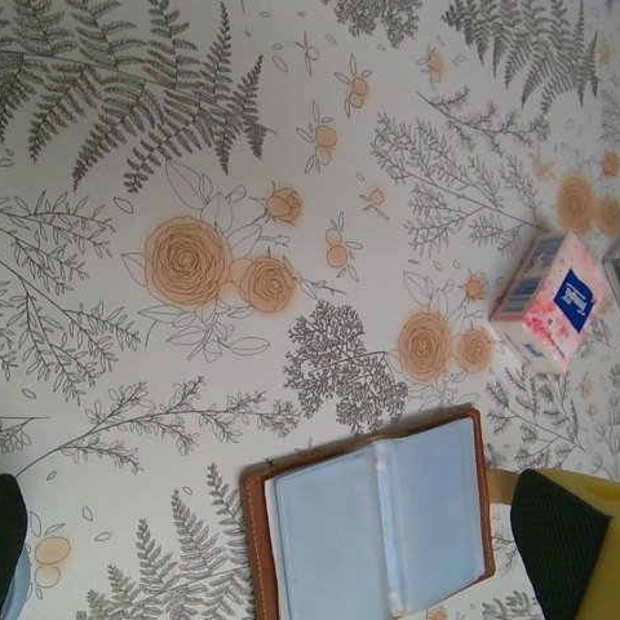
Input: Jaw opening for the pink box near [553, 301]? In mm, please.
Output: The pink box near [553, 301] is roughly 53 mm across.
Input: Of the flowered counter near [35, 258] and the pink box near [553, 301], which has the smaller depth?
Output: For the flowered counter near [35, 258] versus the pink box near [553, 301], closer to the camera is the flowered counter.
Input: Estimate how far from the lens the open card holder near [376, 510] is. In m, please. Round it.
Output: The open card holder near [376, 510] sits 0.26 m from the camera.
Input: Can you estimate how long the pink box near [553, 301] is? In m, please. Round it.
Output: Taking its longest dimension, the pink box near [553, 301] measures about 0.08 m.
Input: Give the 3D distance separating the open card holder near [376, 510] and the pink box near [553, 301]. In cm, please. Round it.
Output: A straight line from the open card holder near [376, 510] to the pink box near [553, 301] would be 16 cm long.
